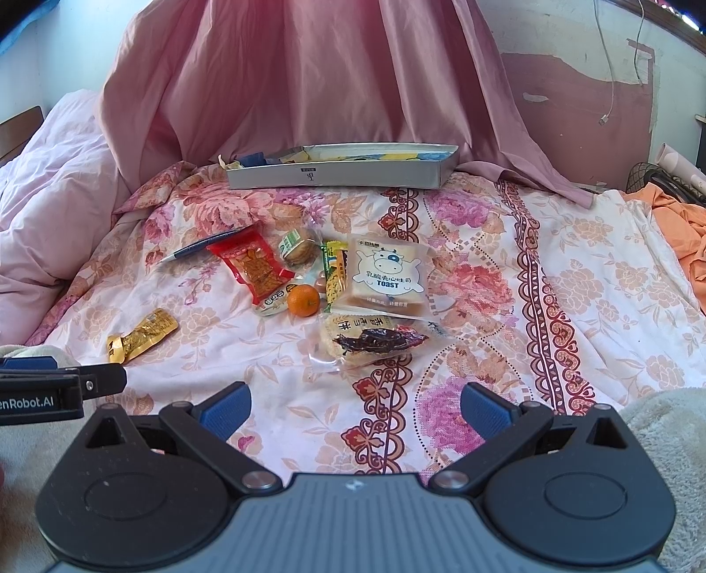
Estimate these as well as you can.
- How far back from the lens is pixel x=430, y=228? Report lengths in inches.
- About 15.7 inches from the camera.
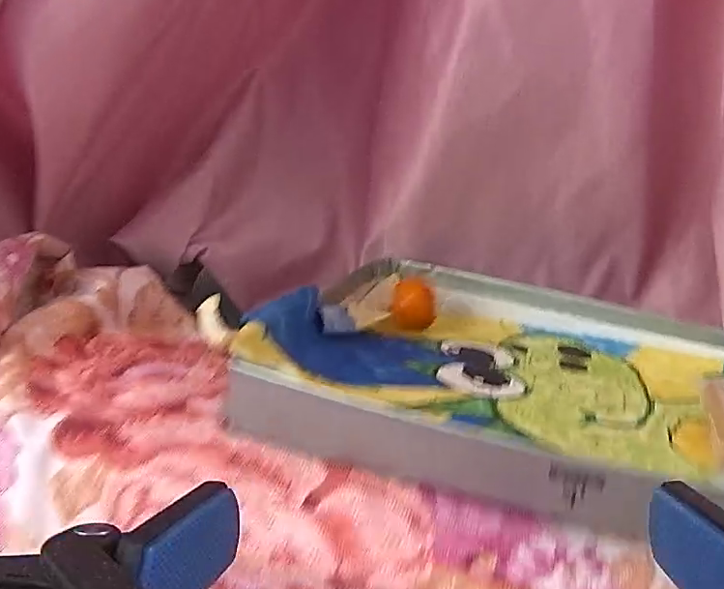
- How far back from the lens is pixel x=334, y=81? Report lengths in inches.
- About 23.1 inches from the camera.
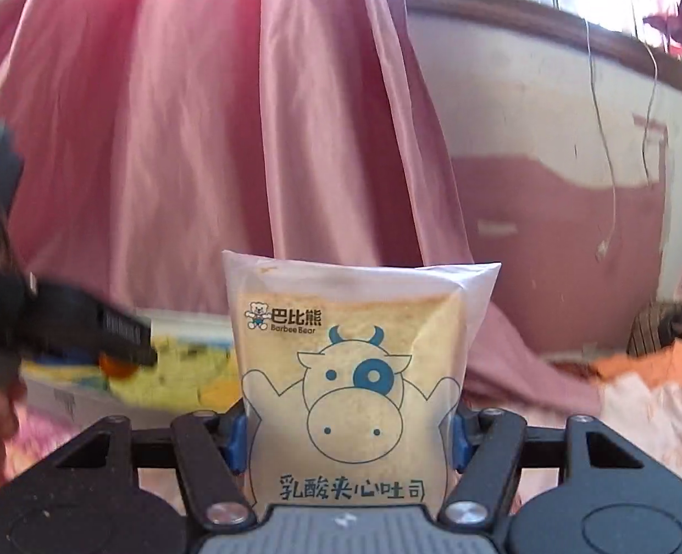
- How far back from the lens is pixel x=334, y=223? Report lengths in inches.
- About 17.3 inches from the camera.
